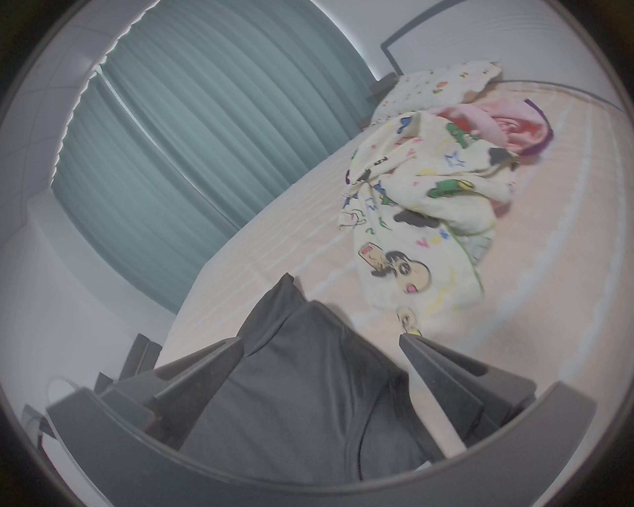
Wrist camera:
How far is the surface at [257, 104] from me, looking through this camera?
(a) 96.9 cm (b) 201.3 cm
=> a
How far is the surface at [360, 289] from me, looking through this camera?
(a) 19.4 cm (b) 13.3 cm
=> a
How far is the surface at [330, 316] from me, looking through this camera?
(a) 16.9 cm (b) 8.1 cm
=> a
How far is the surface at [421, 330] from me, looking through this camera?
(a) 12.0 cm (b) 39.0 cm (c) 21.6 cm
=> a
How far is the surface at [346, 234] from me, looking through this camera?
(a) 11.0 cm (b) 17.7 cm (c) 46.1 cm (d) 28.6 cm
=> d
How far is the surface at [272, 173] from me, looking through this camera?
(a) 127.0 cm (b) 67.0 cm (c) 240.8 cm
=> a
